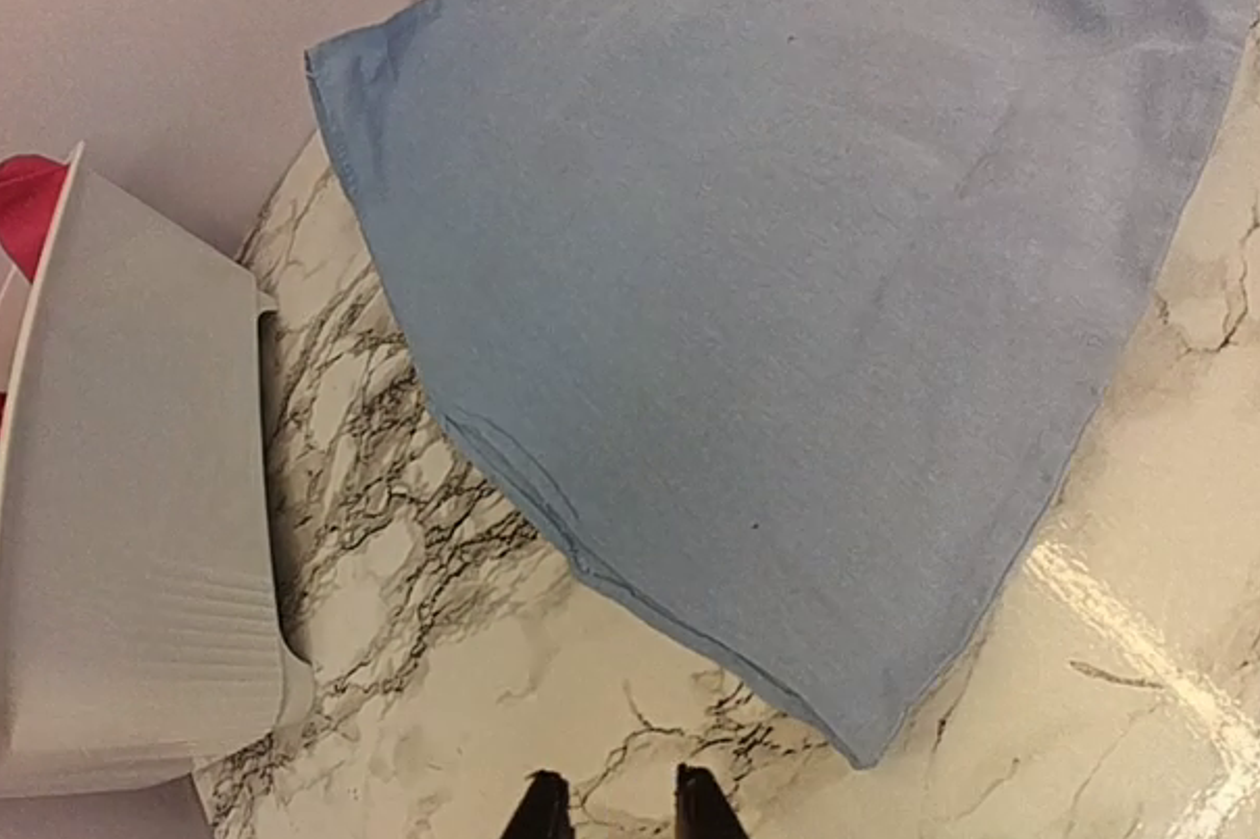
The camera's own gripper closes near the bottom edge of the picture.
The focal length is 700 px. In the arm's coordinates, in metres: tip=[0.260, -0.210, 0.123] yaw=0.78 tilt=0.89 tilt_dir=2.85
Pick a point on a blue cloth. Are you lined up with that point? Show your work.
Blue cloth: pixel (767, 227)
Where the gripper would land if lowered straight down: (830, 720)
Offset right in the picture ≈ -0.004 m
Offset up in the picture ≈ 0.166 m
Picture right, in the arm's axes = (cos(yaw), sin(yaw)) = (cos(0.78), sin(0.78)) = (0.711, 0.703)
Picture up, in the arm's axes = (-sin(yaw), cos(yaw)) = (-0.703, 0.711)
Move = offset right · picture right + offset up · picture up = -0.004 · (0.711, 0.703) + 0.166 · (-0.703, 0.711) = (-0.120, 0.115) m
Target = tip + move = (0.260, -0.210) + (-0.120, 0.115) = (0.140, -0.095) m
Distance to move = √((-0.120)² + 0.115²) = 0.166 m
Lined up (within 0.02 m)? 0.166 ≥ 0.02, so no
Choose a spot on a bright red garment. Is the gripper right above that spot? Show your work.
Bright red garment: pixel (23, 186)
Where the gripper would land if lowered straight down: (830, 720)
Offset right in the picture ≈ -0.354 m
Offset up in the picture ≈ 0.253 m
Picture right, in the arm's axes = (cos(yaw), sin(yaw)) = (cos(0.78), sin(0.78)) = (0.711, 0.703)
Picture up, in the arm's axes = (-sin(yaw), cos(yaw)) = (-0.703, 0.711)
Move = offset right · picture right + offset up · picture up = -0.354 · (0.711, 0.703) + 0.253 · (-0.703, 0.711) = (-0.430, -0.069) m
Target = tip + move = (0.260, -0.210) + (-0.430, -0.069) = (-0.170, -0.279) m
Distance to move = √((-0.430)² + (-0.069)²) = 0.436 m
Lined up (within 0.02 m)? 0.436 ≥ 0.02, so no
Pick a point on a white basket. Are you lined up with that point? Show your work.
White basket: pixel (134, 658)
Where the gripper would land if lowered straight down: (830, 720)
Offset right in the picture ≈ -0.238 m
Offset up in the picture ≈ 0.010 m
Picture right, in the arm's axes = (cos(yaw), sin(yaw)) = (cos(0.78), sin(0.78)) = (0.711, 0.703)
Picture up, in the arm's axes = (-sin(yaw), cos(yaw)) = (-0.703, 0.711)
Move = offset right · picture right + offset up · picture up = -0.238 · (0.711, 0.703) + 0.010 · (-0.703, 0.711) = (-0.176, -0.160) m
Target = tip + move = (0.260, -0.210) + (-0.176, -0.160) = (0.084, -0.370) m
Distance to move = √((-0.176)² + (-0.160)²) = 0.238 m
Lined up (within 0.02 m)? 0.238 ≥ 0.02, so no
